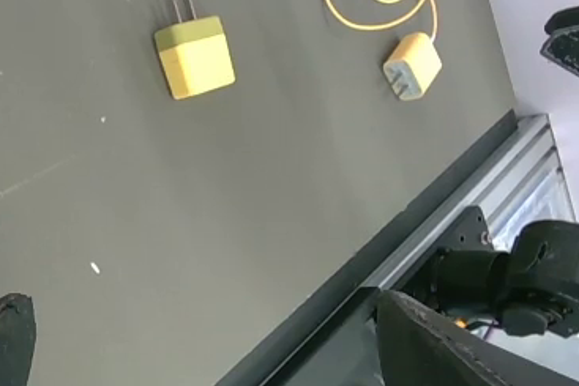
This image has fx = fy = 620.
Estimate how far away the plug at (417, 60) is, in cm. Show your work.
Real span ≈ 5.5 cm
Edges: (394, 92), (431, 41)
Apparent span = √((431 - 394)² + (92 - 41)²) = 63 px
Depth = focal length × real span / apparent span = 620 × 5.5 / 63 = 54.1 cm
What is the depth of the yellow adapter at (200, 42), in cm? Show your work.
Real span ≈ 4.4 cm
Edges: (160, 55), (225, 35)
Apparent span = √((225 - 160)² + (55 - 35)²) = 68 px
Depth = focal length × real span / apparent span = 620 × 4.4 / 68 = 40.1 cm
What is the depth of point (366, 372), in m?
0.52
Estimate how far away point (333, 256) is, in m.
0.50
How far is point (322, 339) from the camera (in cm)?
49.5
